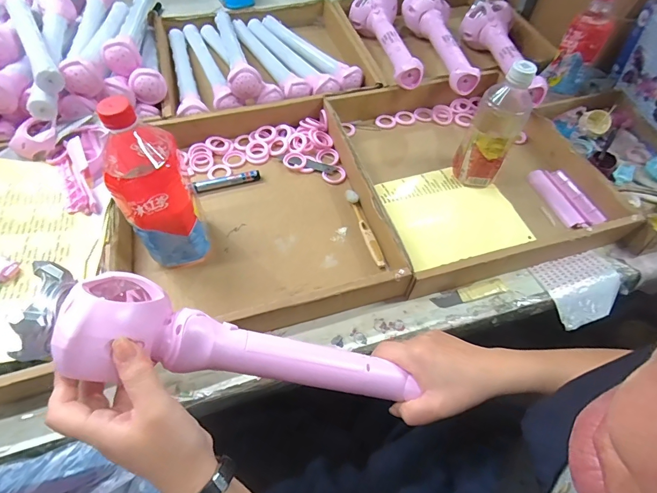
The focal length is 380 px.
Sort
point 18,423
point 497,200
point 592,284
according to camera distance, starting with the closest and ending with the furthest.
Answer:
1. point 18,423
2. point 592,284
3. point 497,200

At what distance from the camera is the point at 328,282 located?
498mm

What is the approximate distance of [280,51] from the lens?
2.514ft

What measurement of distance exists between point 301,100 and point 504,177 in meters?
0.357

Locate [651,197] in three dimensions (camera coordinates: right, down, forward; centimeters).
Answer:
(50.8, -7.7, 59.1)

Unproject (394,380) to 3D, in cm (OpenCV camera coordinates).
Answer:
(6.3, 12.8, 35.9)

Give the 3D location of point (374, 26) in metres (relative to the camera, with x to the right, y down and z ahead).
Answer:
(0.095, -0.454, 0.776)

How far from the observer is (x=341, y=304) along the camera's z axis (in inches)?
18.14

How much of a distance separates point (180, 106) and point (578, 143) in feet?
2.277

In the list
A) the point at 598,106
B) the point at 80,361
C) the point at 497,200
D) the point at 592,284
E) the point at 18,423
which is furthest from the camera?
the point at 598,106

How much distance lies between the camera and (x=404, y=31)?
887 mm

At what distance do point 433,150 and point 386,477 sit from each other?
0.502 m

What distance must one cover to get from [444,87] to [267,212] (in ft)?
1.343

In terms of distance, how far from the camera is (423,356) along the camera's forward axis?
356mm

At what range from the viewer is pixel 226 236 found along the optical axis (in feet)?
1.768

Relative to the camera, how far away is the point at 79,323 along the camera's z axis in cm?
26.0

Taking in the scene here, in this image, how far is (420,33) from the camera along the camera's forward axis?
2.712ft

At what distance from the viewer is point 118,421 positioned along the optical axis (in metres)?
0.261

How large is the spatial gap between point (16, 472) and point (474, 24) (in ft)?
3.307

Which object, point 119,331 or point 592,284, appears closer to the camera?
point 119,331

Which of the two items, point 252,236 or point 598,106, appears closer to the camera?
point 252,236

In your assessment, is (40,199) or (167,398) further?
(40,199)

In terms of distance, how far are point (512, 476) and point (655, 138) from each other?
666mm
